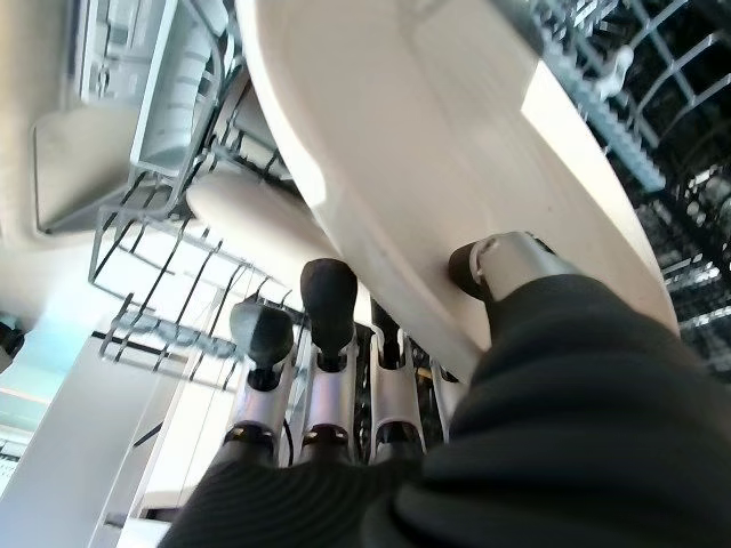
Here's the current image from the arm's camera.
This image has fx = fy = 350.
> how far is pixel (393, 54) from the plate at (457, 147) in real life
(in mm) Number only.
44
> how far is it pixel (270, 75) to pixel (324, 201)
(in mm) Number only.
33
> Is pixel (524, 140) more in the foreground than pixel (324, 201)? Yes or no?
No.
